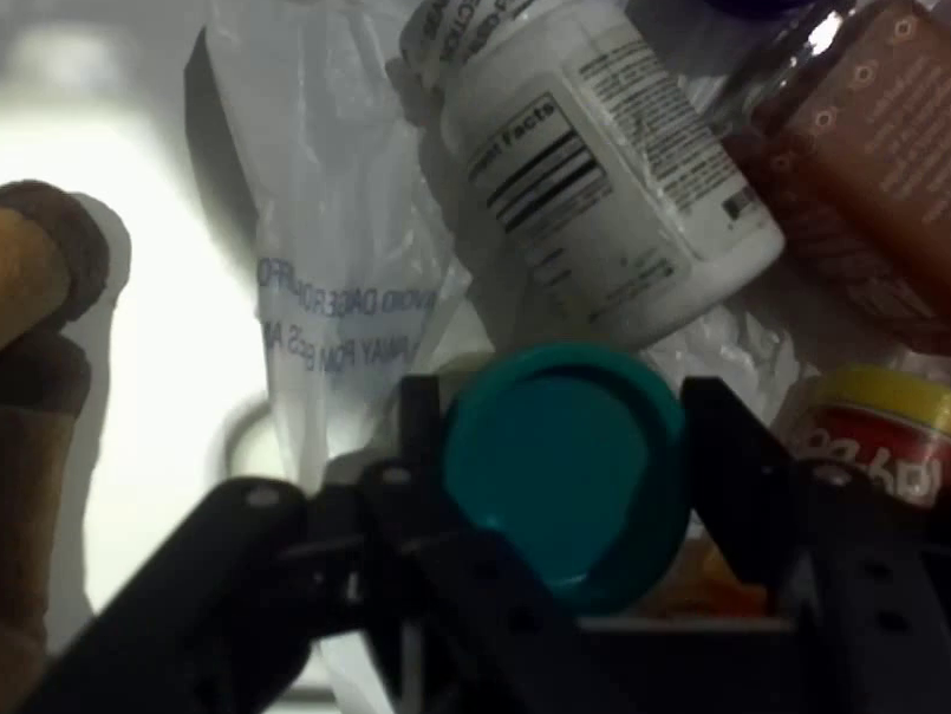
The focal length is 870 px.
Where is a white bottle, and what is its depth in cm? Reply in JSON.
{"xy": [614, 190], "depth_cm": 16.4}
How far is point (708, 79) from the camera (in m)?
0.207
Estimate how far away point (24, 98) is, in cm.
21.8
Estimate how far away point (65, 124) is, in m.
0.217
